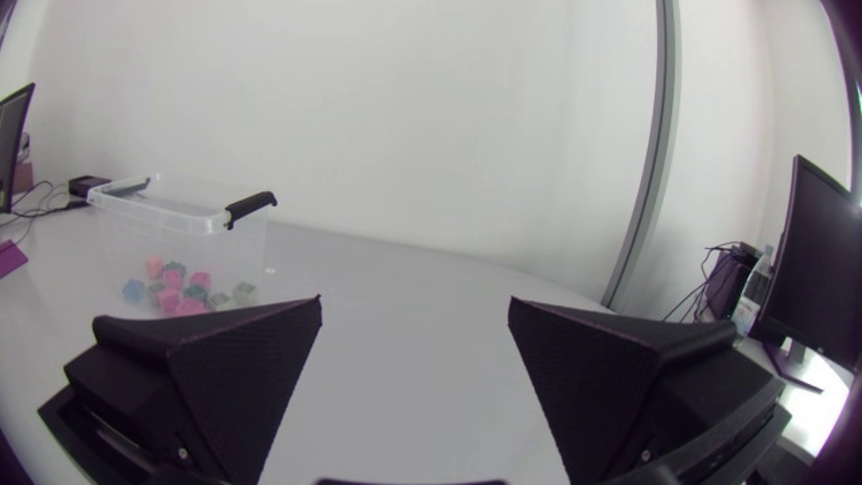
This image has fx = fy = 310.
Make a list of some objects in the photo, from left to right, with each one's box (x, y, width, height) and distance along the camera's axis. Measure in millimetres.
pink cube: [158, 288, 21, 26]; 297 mm
pink cube: [162, 269, 21, 21]; 279 mm
pink cube: [189, 272, 22, 20]; 292 mm

